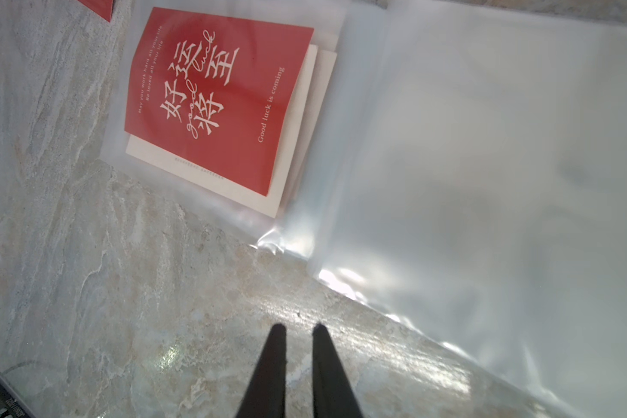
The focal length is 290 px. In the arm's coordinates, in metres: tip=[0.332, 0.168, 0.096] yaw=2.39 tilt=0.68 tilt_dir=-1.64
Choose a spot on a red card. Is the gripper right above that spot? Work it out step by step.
Red card: pixel (215, 68)
Going straight down, the gripper lands at: (362, 282)
Gap right in the image: about -0.093 m
Gap up in the image: about 0.120 m
Image right, in the arm's axes = (cos(yaw), sin(yaw)) = (cos(2.39), sin(2.39)) = (-0.731, 0.683)
Image up, in the arm's axes = (-sin(yaw), cos(yaw)) = (-0.683, -0.731)
Move = gap right * image right + gap up * image up = -0.093 * (-0.731, 0.683) + 0.120 * (-0.683, -0.731) = (-0.014, -0.151) m
Target = tip + move = (0.332, 0.168) + (-0.014, -0.151) = (0.318, 0.017) m
Length of the move = sqrt((-0.014)^2 + (-0.151)^2) = 0.152 m
Lined up (within 0.02 m)? 0.152 >= 0.02, so no
